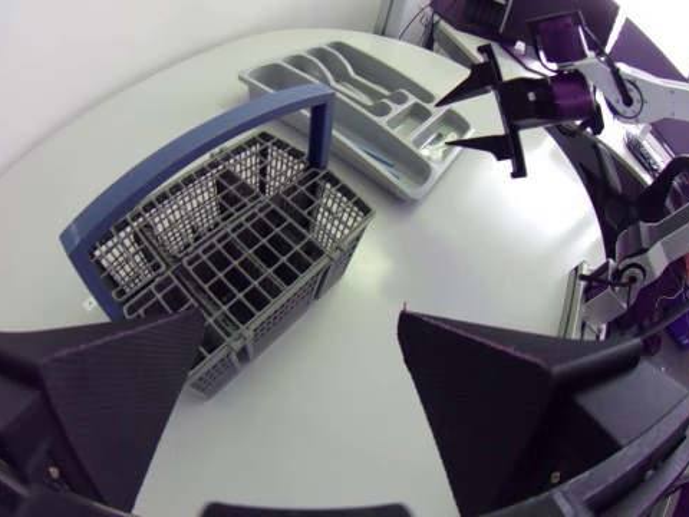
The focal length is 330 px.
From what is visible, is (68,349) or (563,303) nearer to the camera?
(68,349)

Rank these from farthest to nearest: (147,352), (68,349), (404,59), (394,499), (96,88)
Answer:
(404,59)
(96,88)
(394,499)
(147,352)
(68,349)

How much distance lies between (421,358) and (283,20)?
973 millimetres

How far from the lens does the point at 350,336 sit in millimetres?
346

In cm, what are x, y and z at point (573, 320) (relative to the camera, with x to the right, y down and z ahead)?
(33.4, 9.5, 38.1)

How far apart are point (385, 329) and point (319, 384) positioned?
0.315 feet

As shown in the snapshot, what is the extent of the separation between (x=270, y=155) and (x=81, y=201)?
0.298 meters

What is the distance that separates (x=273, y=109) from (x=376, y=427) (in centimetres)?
30.1

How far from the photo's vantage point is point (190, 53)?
568mm

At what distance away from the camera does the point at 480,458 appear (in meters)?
0.060

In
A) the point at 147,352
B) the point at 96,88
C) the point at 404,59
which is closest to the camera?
the point at 147,352

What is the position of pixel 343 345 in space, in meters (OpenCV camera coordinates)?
(0.001, 0.093, 0.340)

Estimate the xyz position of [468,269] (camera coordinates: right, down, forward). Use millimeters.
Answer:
(172, 17, 426)

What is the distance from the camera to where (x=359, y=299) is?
37.1 centimetres

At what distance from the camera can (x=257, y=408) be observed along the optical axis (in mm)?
287

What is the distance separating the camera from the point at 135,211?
0.748ft

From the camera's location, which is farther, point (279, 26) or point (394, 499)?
point (279, 26)

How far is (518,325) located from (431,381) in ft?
1.261

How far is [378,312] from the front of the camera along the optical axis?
0.367 meters

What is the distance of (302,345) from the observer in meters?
0.329

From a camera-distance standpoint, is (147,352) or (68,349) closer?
(68,349)

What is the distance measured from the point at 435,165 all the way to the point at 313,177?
0.808 feet

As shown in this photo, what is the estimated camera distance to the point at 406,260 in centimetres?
41.1
